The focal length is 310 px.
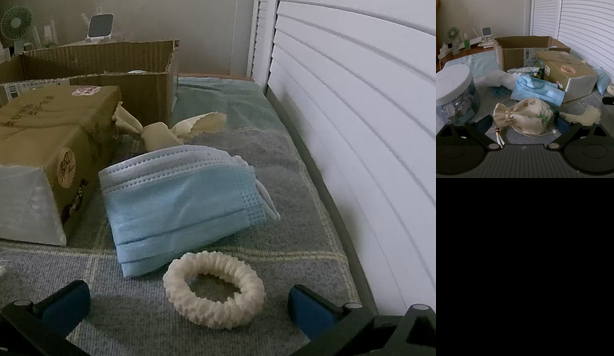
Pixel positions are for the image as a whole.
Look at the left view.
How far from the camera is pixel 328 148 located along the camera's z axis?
25.9cm

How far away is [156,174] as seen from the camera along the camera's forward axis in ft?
0.505

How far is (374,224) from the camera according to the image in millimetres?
178

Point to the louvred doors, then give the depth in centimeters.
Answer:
(407,138), 14.8 centimeters

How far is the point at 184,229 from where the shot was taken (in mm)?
151

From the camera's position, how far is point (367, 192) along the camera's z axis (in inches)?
7.44

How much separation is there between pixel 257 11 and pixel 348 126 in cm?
73.5

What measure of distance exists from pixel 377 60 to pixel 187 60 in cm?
86.2

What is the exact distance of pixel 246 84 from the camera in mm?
444

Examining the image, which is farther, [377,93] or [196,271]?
[377,93]

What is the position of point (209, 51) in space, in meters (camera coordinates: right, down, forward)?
(-0.024, -0.413, 0.941)

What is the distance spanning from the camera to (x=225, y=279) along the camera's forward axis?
0.148 meters

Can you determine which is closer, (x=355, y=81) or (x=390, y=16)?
(x=390, y=16)

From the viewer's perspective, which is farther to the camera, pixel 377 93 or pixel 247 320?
pixel 377 93

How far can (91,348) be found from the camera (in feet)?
0.375

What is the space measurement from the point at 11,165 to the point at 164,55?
27.5 centimetres

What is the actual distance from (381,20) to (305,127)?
16.5cm

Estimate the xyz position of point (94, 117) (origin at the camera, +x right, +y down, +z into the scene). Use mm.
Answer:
(-82, -42, 194)
